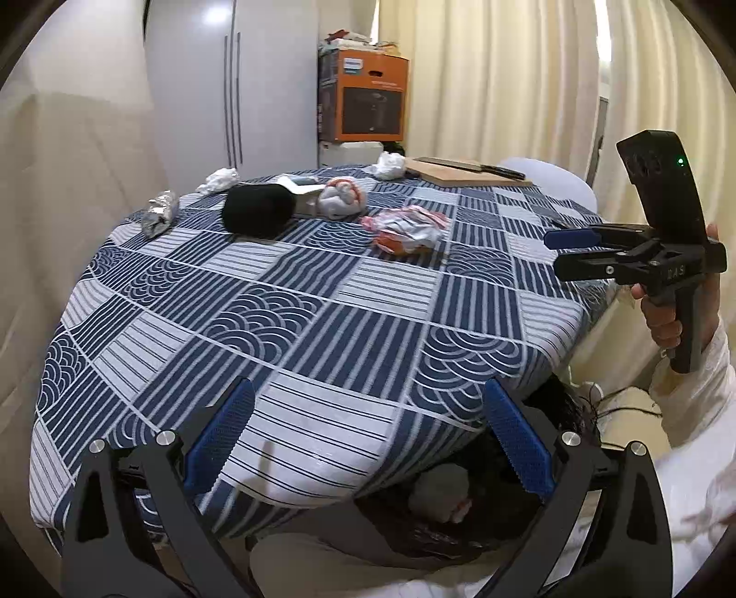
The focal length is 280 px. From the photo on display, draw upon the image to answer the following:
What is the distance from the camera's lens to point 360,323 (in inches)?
7.93

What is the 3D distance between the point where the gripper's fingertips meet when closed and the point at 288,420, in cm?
5.1

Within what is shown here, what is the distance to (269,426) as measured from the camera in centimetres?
13.3

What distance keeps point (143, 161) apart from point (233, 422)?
84.1 cm

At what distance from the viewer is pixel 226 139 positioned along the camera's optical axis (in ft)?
4.11

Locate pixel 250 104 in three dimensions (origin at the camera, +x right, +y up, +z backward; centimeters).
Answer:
(-64.3, 109.7, -119.8)

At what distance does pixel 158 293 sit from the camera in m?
0.22

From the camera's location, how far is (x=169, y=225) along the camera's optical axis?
0.33 metres

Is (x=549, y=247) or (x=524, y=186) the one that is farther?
(x=524, y=186)

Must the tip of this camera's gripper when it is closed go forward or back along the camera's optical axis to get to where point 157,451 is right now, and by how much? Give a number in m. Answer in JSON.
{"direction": "back", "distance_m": 0.076}

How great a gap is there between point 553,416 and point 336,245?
0.32m

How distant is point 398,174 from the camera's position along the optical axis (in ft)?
1.71

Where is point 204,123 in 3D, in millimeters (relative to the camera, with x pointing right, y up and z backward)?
(-879, 969, -1126)

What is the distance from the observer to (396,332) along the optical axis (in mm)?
195

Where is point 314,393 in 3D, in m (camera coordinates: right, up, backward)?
(-0.029, -0.052, -0.153)

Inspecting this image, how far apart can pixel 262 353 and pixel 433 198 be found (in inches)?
15.71

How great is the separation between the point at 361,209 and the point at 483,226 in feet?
0.57

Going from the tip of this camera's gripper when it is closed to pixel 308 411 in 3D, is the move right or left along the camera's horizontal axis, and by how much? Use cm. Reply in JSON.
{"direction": "left", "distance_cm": 3.1}

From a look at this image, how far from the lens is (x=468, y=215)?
15.82 inches

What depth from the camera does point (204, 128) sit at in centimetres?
114.3

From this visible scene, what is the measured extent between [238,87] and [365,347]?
166.2cm

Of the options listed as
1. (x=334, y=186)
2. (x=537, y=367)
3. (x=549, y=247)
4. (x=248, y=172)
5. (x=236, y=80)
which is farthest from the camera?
(x=248, y=172)

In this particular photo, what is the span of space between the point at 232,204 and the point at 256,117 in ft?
4.69

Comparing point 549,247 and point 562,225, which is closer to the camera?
point 549,247

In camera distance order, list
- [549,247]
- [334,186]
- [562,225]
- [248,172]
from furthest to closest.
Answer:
[248,172] → [562,225] → [334,186] → [549,247]

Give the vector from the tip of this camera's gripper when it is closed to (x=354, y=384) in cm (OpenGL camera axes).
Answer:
(-0.6, -1.4, -2.8)

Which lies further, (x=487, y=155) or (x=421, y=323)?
(x=487, y=155)
